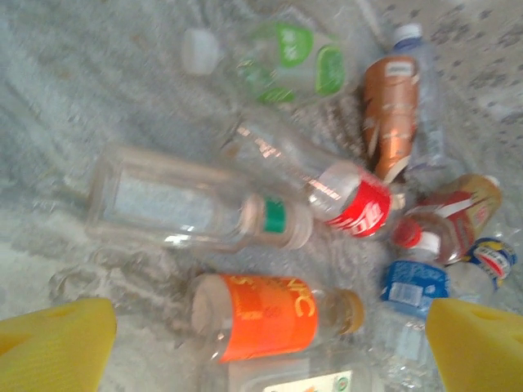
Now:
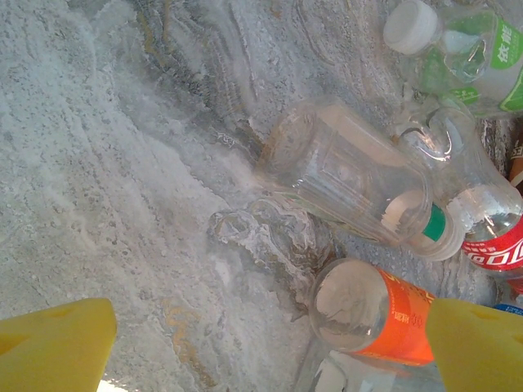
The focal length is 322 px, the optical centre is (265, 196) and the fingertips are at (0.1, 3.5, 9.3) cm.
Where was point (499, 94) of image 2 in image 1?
[307, 85]
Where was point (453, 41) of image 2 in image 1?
[240, 54]
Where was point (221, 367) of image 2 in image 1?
out of view
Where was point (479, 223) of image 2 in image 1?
[330, 201]
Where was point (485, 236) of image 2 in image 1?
[339, 210]
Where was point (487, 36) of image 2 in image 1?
[268, 43]
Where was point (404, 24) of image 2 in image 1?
[190, 51]
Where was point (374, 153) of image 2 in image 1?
[180, 176]
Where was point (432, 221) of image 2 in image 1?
[271, 217]
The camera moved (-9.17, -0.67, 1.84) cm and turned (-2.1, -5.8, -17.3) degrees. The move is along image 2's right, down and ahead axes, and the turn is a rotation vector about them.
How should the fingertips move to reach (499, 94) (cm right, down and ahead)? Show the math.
Match in image 1: (307, 85)
Lens distortion: small
Without the rotation = (307, 85) rotated by (2.1, 5.8, 17.3) degrees = (375, 92)
Shift in x = 375 - 499 = -124 px
Pixels from centre = 375 - 265 = 110 px
Depth = (focal length × move right - pixels from centre × move ahead) / shift = (322 × (-9.17) - 110 × 1.84) / (-124) = (-2952.74 - 202.4) / (-124) = -3155.14 / (-124) = 25.4 cm
Right of the camera ≈ 18.8 cm
Down from the camera ≈ -8.2 cm
From the fingertips = (right, down, depth) - fingertips = (18.8, -8.2, 25.4) - (0.1, 3.5, 9.3) = (18.7, -11.7, 16.1) cm
Would closing now pinch that exact spot? no
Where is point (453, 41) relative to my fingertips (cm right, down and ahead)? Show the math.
Match in image 1: (240, 54)
Lens distortion: small
Without the rotation = (240, 54) rotated by (2.1, 5.8, 17.3) degrees = (318, 43)
Shift in x = 318 - 453 = -135 px
Pixels from centre = 318 - 265 = 53 px
Depth = (focal length × move right - pixels from centre × move ahead) / shift = (322 × (-9.17) - 53 × 1.84) / (-135) = (-2952.74 - 97.52) / (-135) = -3050.26 / (-135) = 22.6 cm
Right of the camera ≈ 13.4 cm
Down from the camera ≈ -11.1 cm
From the fingertips = (right, down, depth) - fingertips = (13.4, -11.1, 22.6) - (0.1, 3.5, 9.3) = (13.3, -14.6, 13.3) cm
Would closing now pinch that exact spot? no
